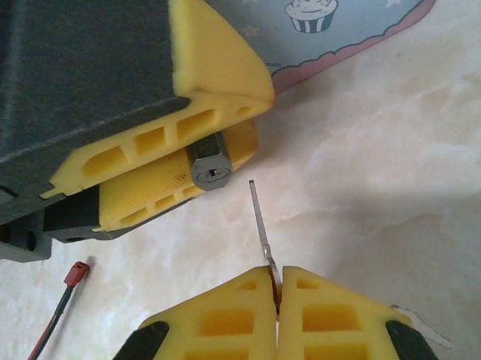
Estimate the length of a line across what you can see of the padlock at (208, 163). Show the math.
Real span: about 1.3 cm
Opposite edges: (191, 169), (229, 157)
Span in pixels = sqrt((229 - 191)^2 + (169 - 157)^2) = 40 px
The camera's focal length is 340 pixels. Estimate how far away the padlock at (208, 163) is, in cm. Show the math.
Depth = focal length * real span / span in pixels = 340 * 1.3 / 40 = 11.1 cm
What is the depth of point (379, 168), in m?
0.111
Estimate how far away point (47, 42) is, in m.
0.071
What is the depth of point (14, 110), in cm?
6.4
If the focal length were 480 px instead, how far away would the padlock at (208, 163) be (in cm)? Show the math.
Depth = focal length * real span / span in pixels = 480 * 1.3 / 40 = 15.6 cm
